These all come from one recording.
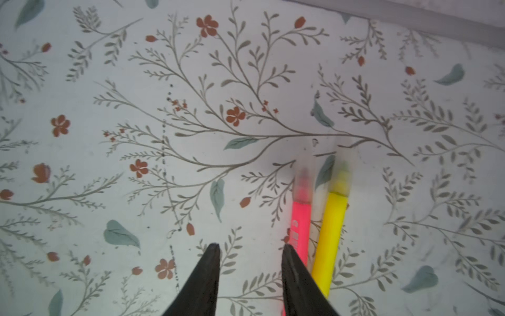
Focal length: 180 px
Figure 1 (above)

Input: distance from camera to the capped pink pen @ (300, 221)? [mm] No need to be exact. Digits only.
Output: 143
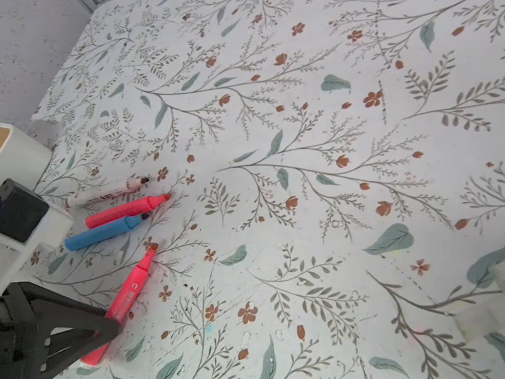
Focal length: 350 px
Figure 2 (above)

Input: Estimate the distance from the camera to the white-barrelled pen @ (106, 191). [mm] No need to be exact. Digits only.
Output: 420
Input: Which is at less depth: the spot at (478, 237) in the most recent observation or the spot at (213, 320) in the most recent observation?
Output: spot at (478, 237) in the most recent observation
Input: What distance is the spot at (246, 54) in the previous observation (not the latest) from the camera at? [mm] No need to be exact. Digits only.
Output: 152
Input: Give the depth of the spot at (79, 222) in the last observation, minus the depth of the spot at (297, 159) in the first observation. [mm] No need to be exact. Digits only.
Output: 293
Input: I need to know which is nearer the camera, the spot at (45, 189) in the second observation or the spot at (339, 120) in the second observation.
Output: spot at (339, 120) in the second observation
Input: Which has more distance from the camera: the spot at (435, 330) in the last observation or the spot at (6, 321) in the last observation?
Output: spot at (6, 321) in the last observation
